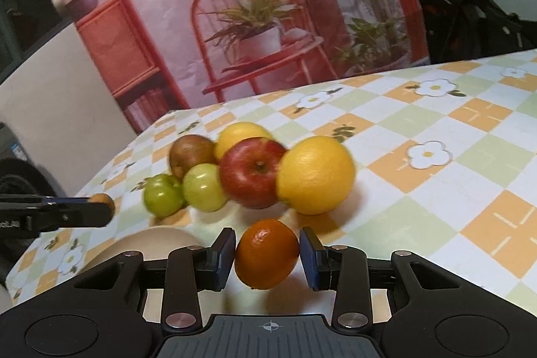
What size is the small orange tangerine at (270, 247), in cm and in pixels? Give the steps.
True size ≈ 3.5 cm
Opposite edges: (247, 285), (285, 224)
Size in pixels = √((285 - 247)² + (285 - 224)²) = 72 px
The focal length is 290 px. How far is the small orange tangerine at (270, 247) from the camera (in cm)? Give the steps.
Distance = focal length × true size / size in pixels = 290 × 3.5 / 72 = 14.1 cm
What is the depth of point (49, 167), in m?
1.138
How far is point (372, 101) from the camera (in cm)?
35.0
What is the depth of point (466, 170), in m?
0.192
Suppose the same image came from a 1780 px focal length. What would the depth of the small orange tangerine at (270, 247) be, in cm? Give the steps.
Distance = focal length × true size / size in pixels = 1780 × 3.5 / 72 = 86.5 cm
